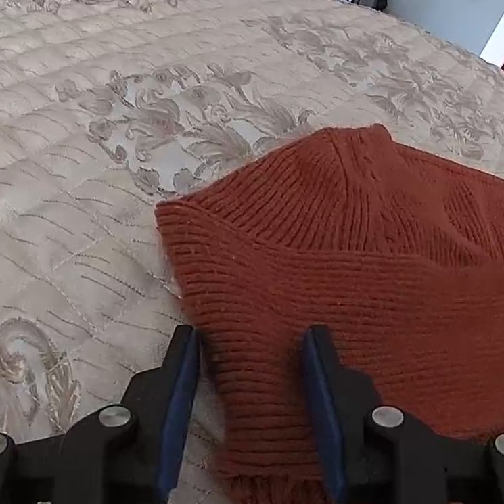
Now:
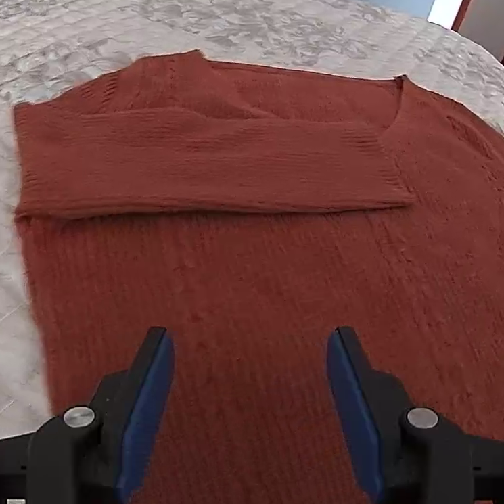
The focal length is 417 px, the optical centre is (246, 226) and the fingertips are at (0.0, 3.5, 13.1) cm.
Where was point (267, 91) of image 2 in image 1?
[468, 209]
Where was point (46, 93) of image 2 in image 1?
[185, 161]
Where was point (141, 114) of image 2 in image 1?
[375, 264]
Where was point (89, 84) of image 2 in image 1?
[260, 167]
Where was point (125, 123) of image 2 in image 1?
[357, 278]
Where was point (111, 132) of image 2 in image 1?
[345, 294]
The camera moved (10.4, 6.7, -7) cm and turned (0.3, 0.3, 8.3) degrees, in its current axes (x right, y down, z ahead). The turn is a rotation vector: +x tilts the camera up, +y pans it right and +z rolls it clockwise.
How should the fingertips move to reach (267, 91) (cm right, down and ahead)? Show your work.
Match in image 1: (468, 209)
Lens distortion: too large to triangulate
Depth by eye ~ 28.1 cm
Right of the camera ~ 1.5 cm
Down from the camera ~ -9.5 cm
From the fingertips = (right, down, depth) - fingertips = (1.5, -9.5, 28.1) - (0.0, 3.5, 13.1) = (1.5, -13.0, 15.0) cm
Between the fingers? no
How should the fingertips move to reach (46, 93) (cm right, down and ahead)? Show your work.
Match in image 1: (185, 161)
Lens distortion: too large to triangulate
Depth by eye ~ 24.7 cm
Right of the camera ~ -13.5 cm
Down from the camera ~ -9.0 cm
From the fingertips = (right, down, depth) - fingertips = (-13.5, -9.0, 24.7) - (0.0, 3.5, 13.1) = (-13.5, -12.5, 11.6) cm
Between the fingers? no
